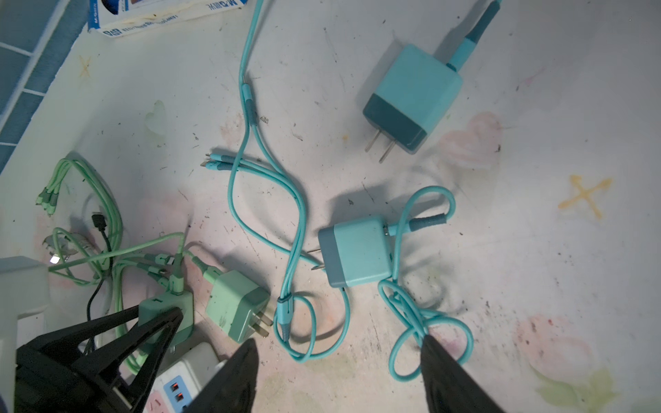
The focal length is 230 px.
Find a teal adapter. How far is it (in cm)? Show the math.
Position in the image: (357, 252)
Edges: (353, 220), (366, 282)
Size in the image = √((366 - 353)² + (282 - 220)²) = 63 px
Physical size ≈ 4.0 cm
Distance from the camera = focal length · physical size / size in the image = 230 · 4.0 / 63 = 14.6 cm
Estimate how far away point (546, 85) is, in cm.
13.5
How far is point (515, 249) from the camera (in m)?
0.147
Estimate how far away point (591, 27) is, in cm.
12.7
